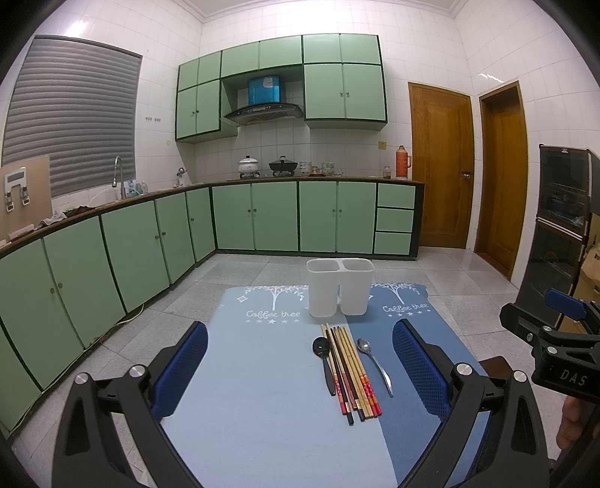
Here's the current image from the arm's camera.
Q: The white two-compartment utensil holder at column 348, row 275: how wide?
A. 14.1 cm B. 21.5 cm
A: A
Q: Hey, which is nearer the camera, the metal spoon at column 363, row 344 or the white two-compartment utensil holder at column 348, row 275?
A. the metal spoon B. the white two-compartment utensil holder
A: A
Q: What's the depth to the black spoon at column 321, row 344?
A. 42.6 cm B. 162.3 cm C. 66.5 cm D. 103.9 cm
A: A
